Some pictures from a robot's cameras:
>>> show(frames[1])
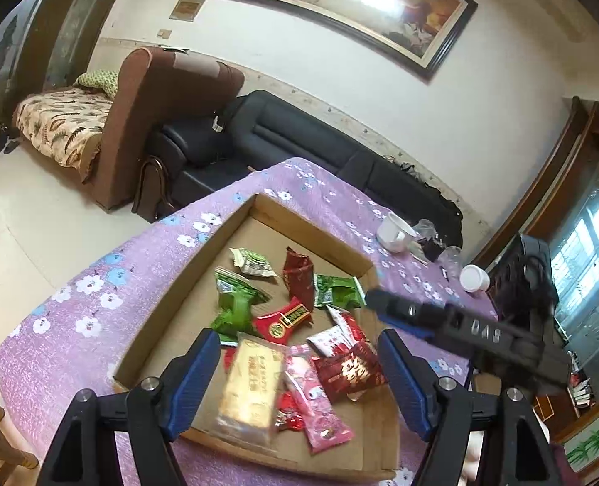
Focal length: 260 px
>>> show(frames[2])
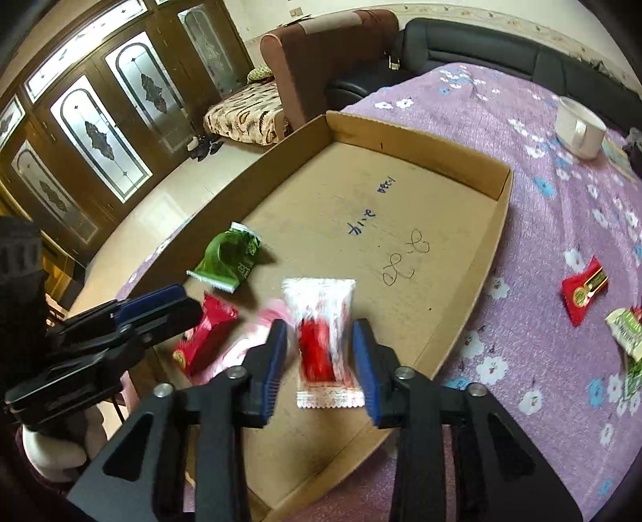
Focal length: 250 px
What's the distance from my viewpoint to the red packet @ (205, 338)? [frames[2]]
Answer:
Approximately 14.8 cm.
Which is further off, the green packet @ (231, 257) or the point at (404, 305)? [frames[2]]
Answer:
The green packet @ (231, 257).
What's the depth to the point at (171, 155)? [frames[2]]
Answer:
Approximately 229.1 cm.
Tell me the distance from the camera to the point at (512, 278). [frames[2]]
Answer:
Approximately 13.3 cm.
